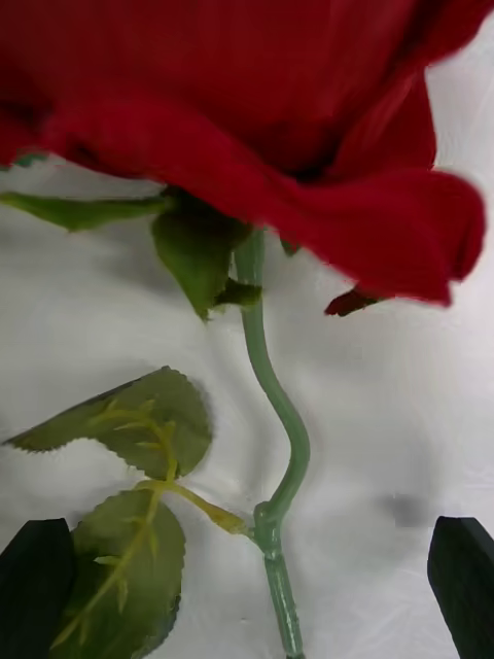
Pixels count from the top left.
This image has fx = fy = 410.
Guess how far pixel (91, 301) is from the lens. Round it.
About 10 centimetres

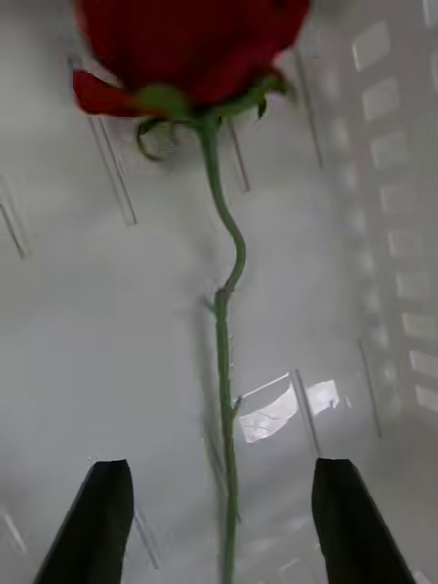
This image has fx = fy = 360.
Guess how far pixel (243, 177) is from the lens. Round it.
About 19 centimetres

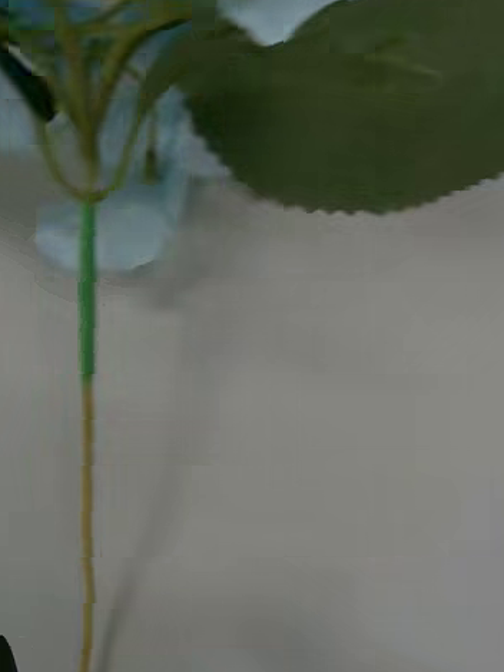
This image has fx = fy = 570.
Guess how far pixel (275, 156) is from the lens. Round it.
About 16 centimetres

